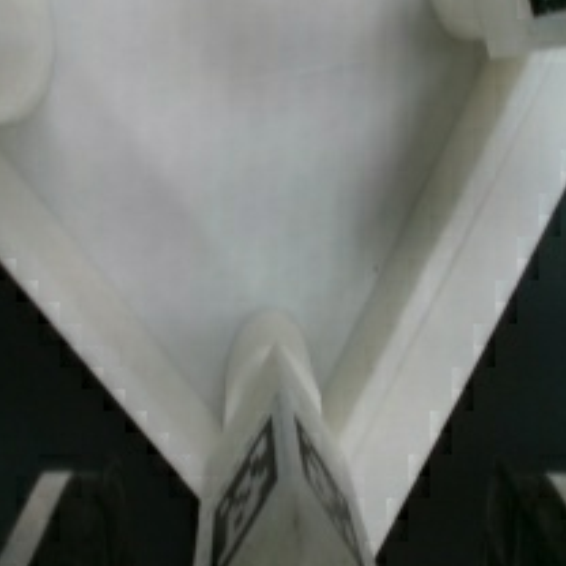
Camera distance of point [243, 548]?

About 8.8 centimeters

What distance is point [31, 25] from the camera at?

About 12.9 centimeters

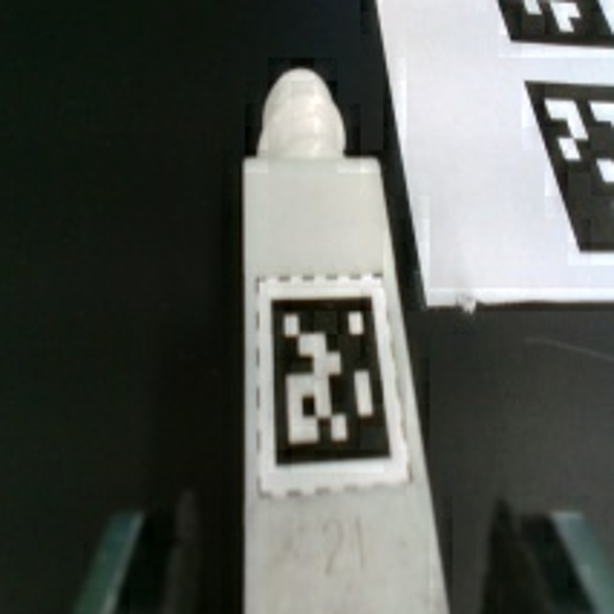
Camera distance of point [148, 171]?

About 13.7 centimeters

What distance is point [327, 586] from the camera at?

About 6.8 centimeters

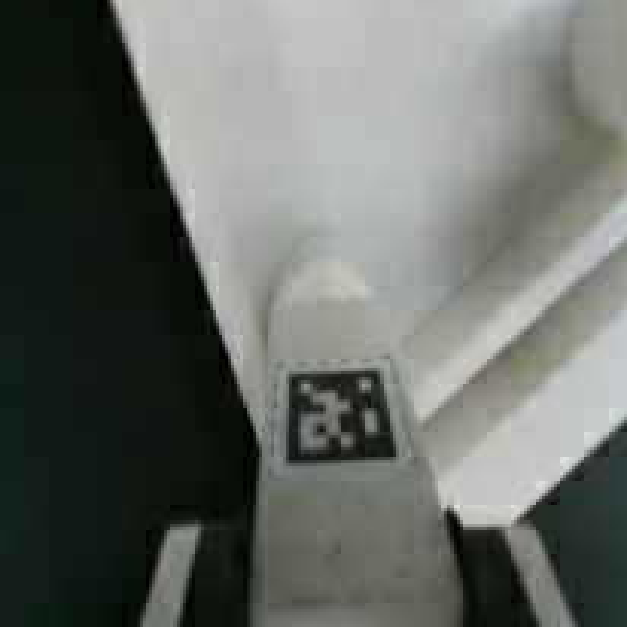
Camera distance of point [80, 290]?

About 16.0 centimeters

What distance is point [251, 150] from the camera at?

About 15.6 centimeters

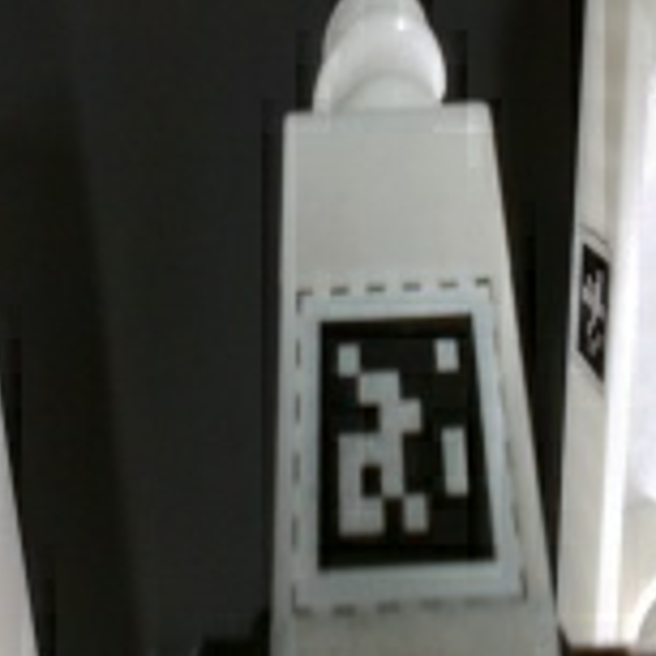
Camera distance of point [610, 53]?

About 18.3 centimeters

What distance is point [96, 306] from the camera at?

About 21.0 centimeters

